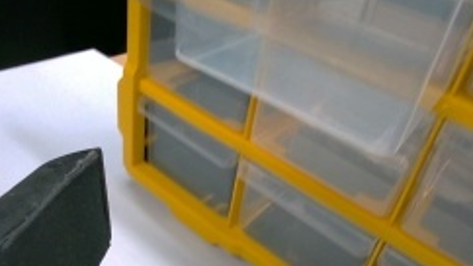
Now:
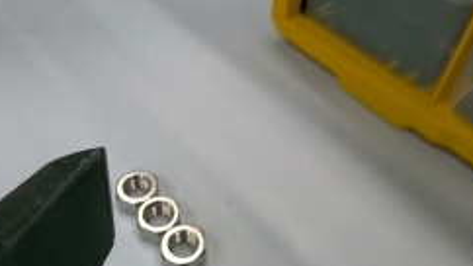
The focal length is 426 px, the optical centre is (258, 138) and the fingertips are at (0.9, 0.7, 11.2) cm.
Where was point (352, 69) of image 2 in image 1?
[176, 203]
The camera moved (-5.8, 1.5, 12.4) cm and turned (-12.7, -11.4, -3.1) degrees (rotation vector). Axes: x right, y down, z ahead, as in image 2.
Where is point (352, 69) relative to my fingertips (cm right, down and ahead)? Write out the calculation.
Match in image 1: (176, 203)
Lens distortion: small
Corrected for the turn = (176, 203) rotated by (12.7, 11.4, 3.1) degrees = (262, 105)
Parallax in x = 262 - 352 = -90 px
Pixels from centre = 262 - 258 = 4 px
Depth = (focal length * move right - pixels from centre * move ahead) / parallax = (426 * (-5.8) - 4 * 12.4) / (-90) = (-2470.8 - 49.6) / (-90) = -2520.4 / (-90) = 28.0 cm
Right of the camera = (x - centre x) * depth / focal length = (352 - 258) * 28.0 / 426 = 6.2 cm
Down from the camera = (y - centre y) * depth / focal length = (69 - 138) * 28.0 / 426 = -4.5 cm
From the fingertips = (right, down, depth) - fingertips = (6.2, -4.5, 28.0) - (0.9, 0.7, 11.2) = (5.3, -5.2, 16.8) cm
Between the fingers? no
